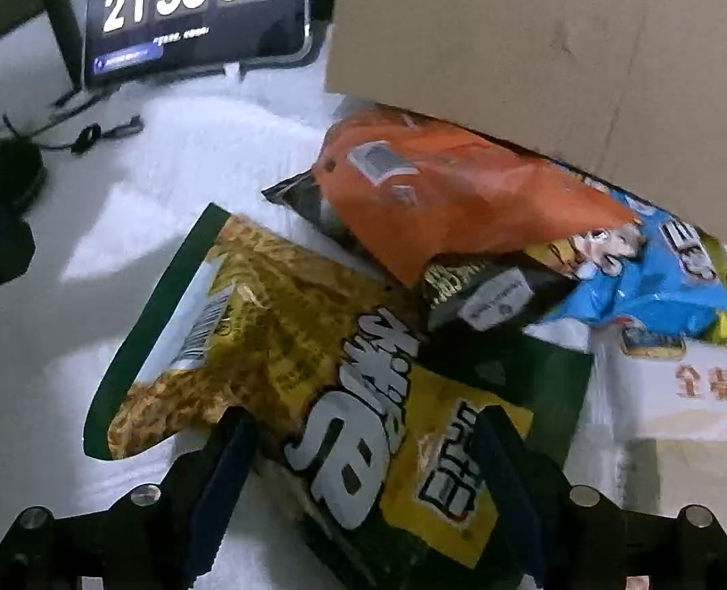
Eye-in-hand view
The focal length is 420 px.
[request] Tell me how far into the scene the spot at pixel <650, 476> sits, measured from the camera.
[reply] about 0.094 m
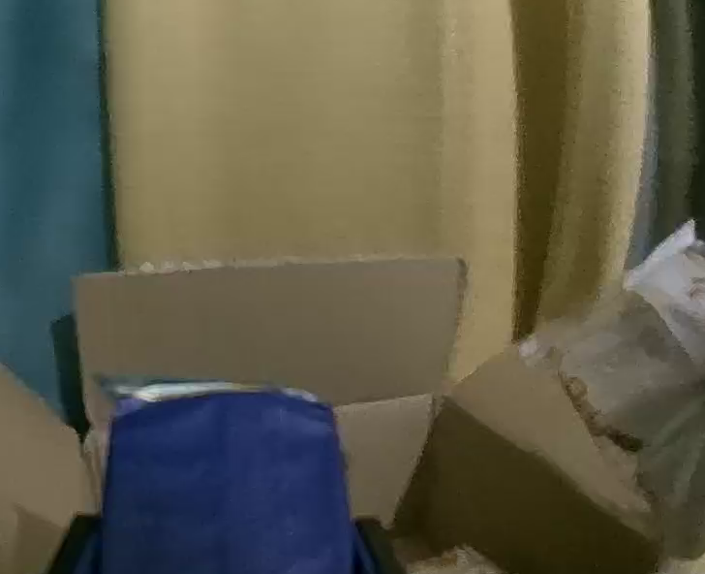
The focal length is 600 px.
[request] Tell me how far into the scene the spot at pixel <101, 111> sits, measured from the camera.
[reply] about 0.307 m
